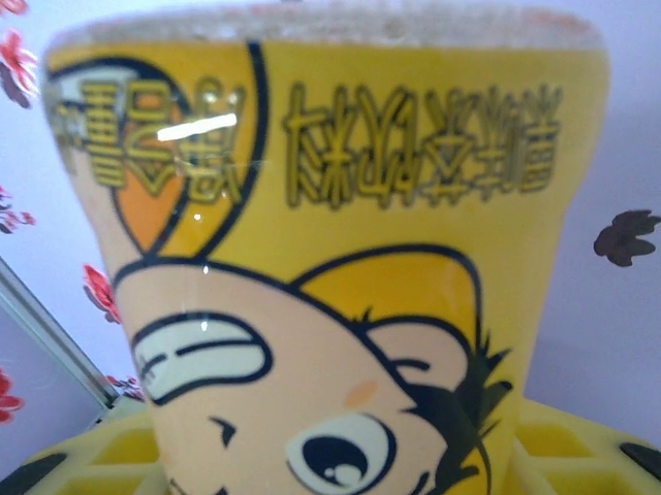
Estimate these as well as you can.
farthest of the spot at pixel (66, 274) and the spot at pixel (561, 347) = spot at pixel (66, 274)
the spot at pixel (19, 61) camera range (centimetres) = 36
direct distance the spot at pixel (563, 352)–the spot at pixel (19, 61) (centimetres) = 53
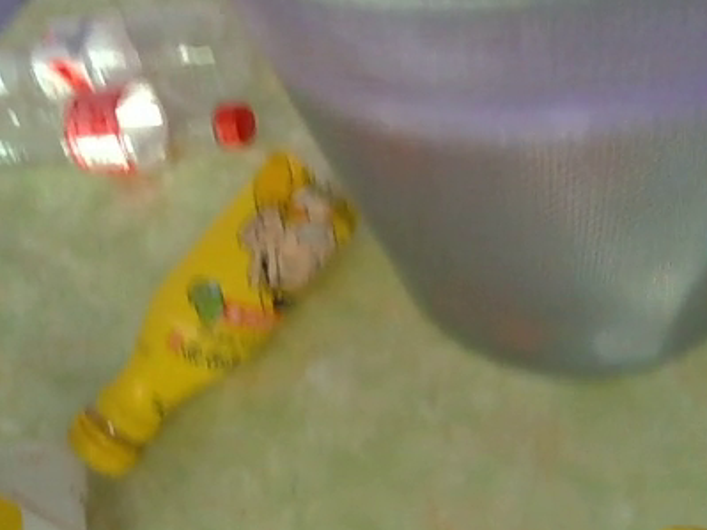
farthest of the spot at pixel (374, 438) and the spot at pixel (11, 15) = spot at pixel (11, 15)
the spot at pixel (341, 511) camera range (centimetres) = 36
direct distance the spot at pixel (201, 286)–the spot at pixel (6, 296) (centimetres) = 21
